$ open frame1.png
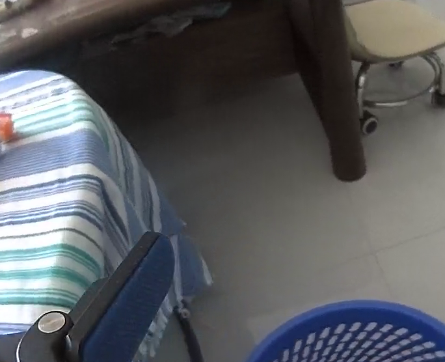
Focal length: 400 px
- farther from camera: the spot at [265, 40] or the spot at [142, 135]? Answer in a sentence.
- Of the pair the spot at [265, 40] and the spot at [142, 135], the one farther out is the spot at [142, 135].
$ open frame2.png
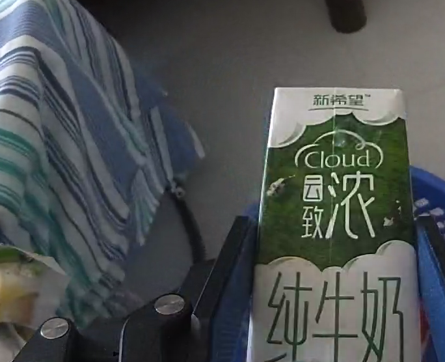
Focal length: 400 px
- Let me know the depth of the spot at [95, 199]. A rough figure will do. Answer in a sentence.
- The image puts the spot at [95, 199] at a depth of 34 cm.
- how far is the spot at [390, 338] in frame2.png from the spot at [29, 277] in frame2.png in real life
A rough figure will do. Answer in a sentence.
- The direct distance between the spot at [29, 277] in frame2.png and the spot at [390, 338] in frame2.png works out to 24 cm.
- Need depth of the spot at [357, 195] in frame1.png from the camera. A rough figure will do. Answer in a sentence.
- The range from the camera to the spot at [357, 195] in frame1.png is 79 cm.
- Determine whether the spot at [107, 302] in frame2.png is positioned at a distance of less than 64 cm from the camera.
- yes
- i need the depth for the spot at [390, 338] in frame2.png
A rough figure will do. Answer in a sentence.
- Seen from the camera, the spot at [390, 338] in frame2.png lies at a depth of 9 cm.
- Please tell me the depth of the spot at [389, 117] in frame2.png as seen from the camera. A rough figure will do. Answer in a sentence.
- Relative to the camera, the spot at [389, 117] in frame2.png sits at a depth of 12 cm.
